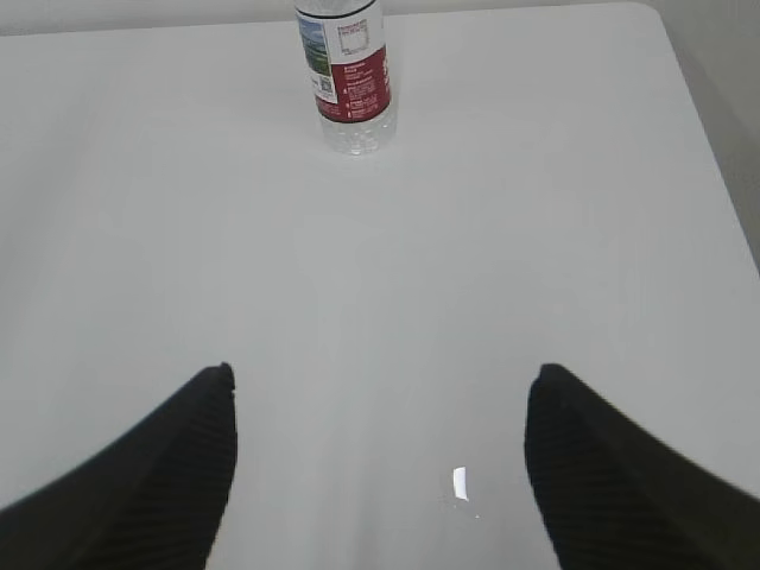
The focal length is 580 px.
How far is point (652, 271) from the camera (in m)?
0.395
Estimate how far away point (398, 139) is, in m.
0.505
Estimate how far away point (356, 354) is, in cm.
37.8
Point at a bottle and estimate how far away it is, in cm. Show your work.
Location: (341, 30)
Edge pixels: (311, 79), (388, 68)
Span in pixels = √((388 − 311)² + (79 − 68)²) = 78 px
Actual span ≈ 5.9 cm
Depth = focal length × actual span ÷ span in pixels = 580 × 5.9 ÷ 78 = 43.9 cm
